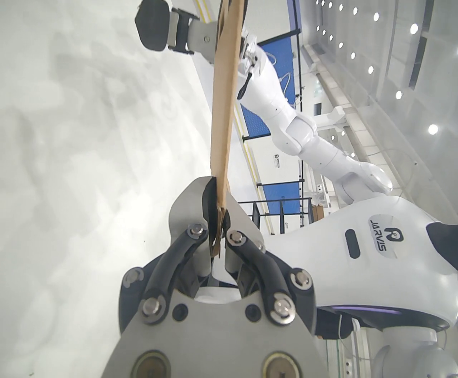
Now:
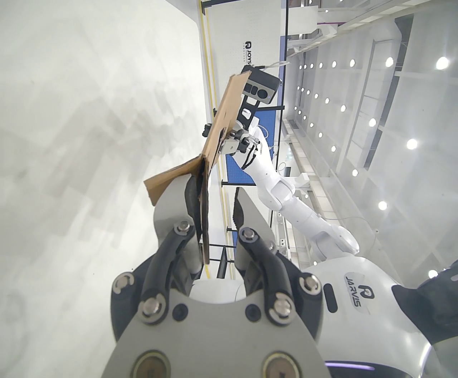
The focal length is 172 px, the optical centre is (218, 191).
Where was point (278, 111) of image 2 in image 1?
[294, 37]
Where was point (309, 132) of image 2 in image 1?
[339, 55]
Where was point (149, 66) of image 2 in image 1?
[101, 34]
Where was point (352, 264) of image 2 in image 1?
[381, 205]
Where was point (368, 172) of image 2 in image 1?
[415, 91]
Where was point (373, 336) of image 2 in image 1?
[399, 280]
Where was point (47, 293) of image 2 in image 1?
[61, 274]
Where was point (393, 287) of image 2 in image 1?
[428, 226]
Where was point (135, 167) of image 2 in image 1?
[118, 148]
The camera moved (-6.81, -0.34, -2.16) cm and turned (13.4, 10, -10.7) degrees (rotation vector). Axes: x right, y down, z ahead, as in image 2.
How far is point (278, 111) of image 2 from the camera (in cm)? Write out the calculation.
Same point in image 1: (294, 37)
Lens distortion: too large to triangulate
Estimated depth ≈ 276.3 cm
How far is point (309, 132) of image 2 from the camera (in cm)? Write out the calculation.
Same point in image 1: (339, 55)
Lens distortion: too large to triangulate
Estimated depth ≈ 641.3 cm
